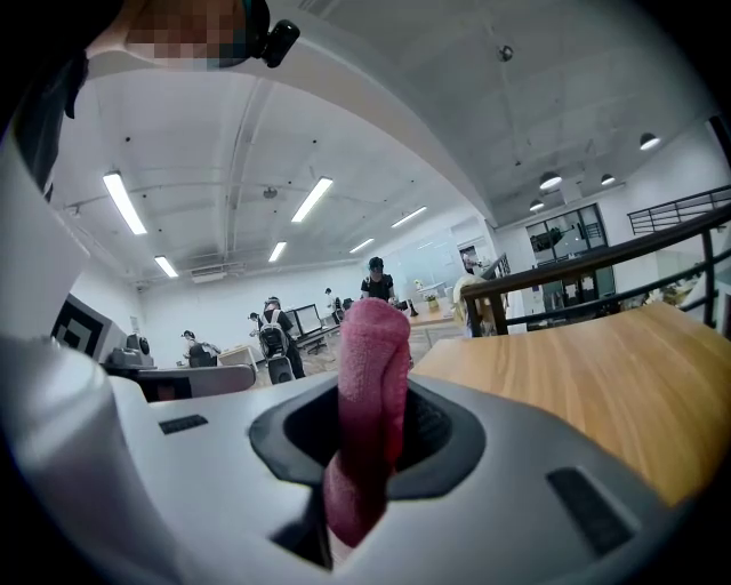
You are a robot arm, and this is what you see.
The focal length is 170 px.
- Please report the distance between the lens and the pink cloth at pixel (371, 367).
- 7.3 centimeters
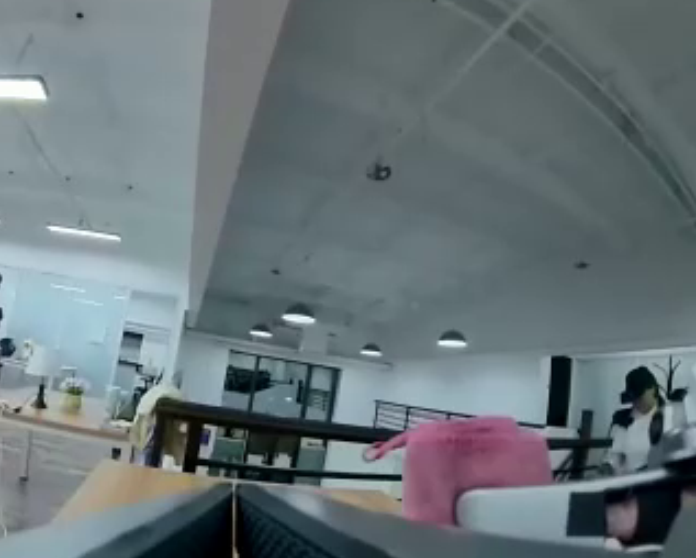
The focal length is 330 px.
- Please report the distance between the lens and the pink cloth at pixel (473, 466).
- 16.5 centimeters
